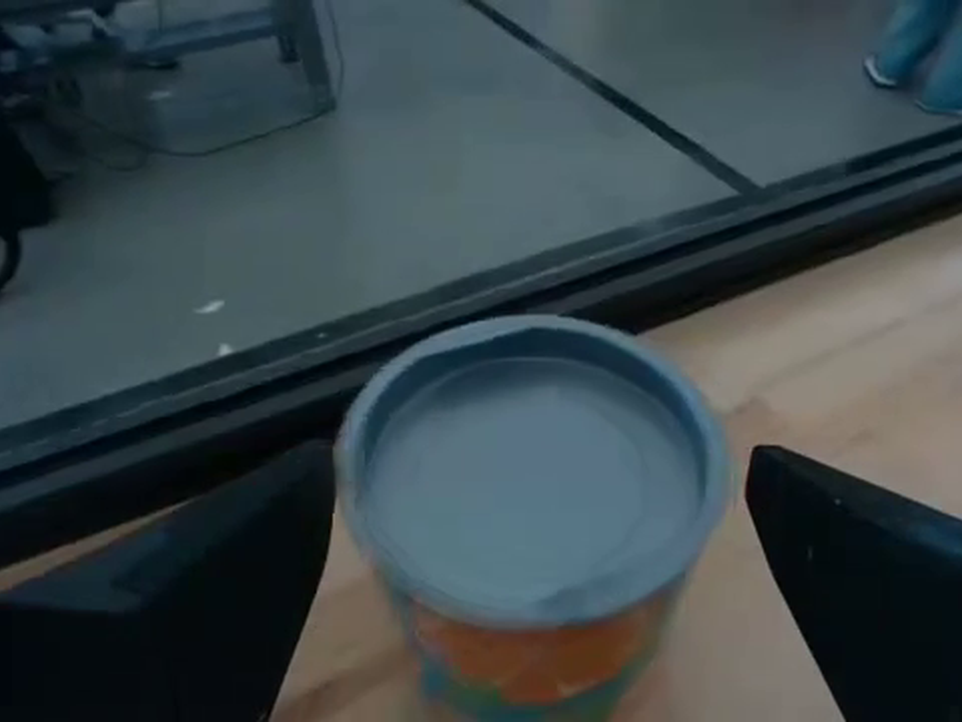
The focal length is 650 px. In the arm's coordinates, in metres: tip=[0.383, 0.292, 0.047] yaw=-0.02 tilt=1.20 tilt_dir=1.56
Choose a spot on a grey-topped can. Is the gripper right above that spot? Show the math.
Grey-topped can: at (534, 500)
Going straight down, the gripper lands at: (557, 494)
Offset right in the image ~ -0.004 m
Offset up in the image ~ -0.001 m
Image right, in the arm's axes = (cos(yaw), sin(yaw)) = (cos(-0.02), sin(-0.02)) = (1.000, -0.020)
Image up, in the arm's axes = (-sin(yaw), cos(yaw)) = (0.020, 1.000)
Move = offset right * image right + offset up * image up = -0.004 * (1.000, -0.020) + (-0.001) * (0.020, 1.000) = (-0.004, -0.001) m
New position = tip + move = (0.383, 0.292) + (-0.004, -0.001) = (0.379, 0.291) m
Distance to move = sqrt((-0.004)**2 + (-0.001)**2) = 0.004 m
Lined up (within 0.02 m)? 0.004 < 0.02, so yes
